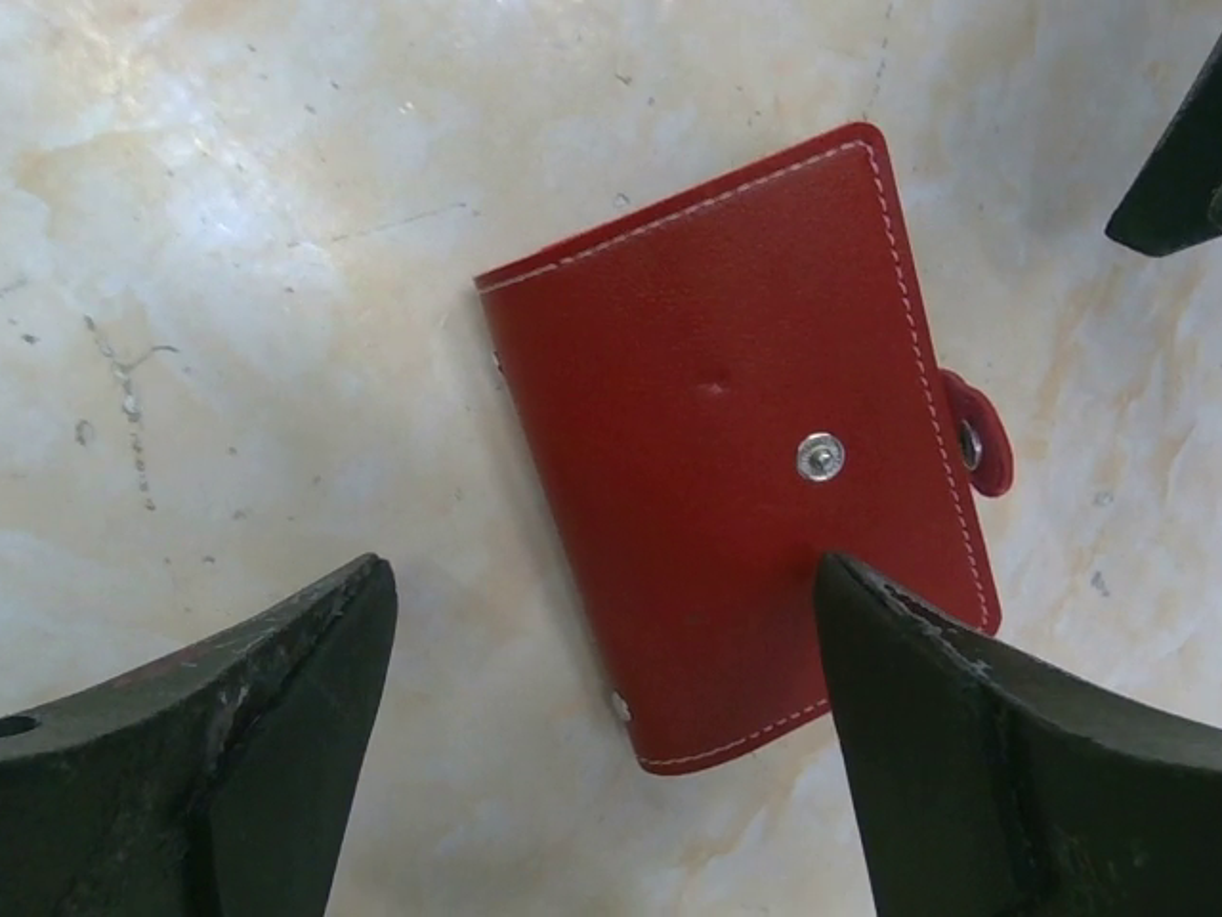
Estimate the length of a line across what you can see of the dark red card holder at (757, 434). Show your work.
Physical span ≈ 7.6 cm
Edge pixels: (560, 536), (950, 375)
Span in pixels = √((950 - 560)² + (536 - 375)²) = 422 px
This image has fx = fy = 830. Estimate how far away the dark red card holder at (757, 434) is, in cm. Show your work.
Distance = focal length × physical span / span in pixels = 830 × 7.6 / 422 = 14.9 cm
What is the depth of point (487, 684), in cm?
16.7
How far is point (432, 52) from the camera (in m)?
0.145
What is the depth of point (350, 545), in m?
0.152
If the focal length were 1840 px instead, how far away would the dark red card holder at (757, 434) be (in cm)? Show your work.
Distance = focal length × physical span / span in pixels = 1840 × 7.6 / 422 = 33.1 cm
